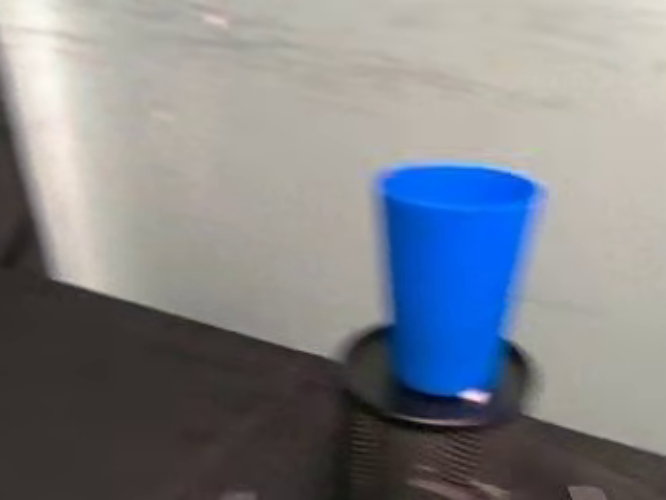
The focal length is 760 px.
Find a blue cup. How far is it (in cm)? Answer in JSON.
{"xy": [454, 217], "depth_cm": 26.4}
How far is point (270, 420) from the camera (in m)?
0.446
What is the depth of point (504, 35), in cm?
64.8
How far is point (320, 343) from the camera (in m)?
0.879
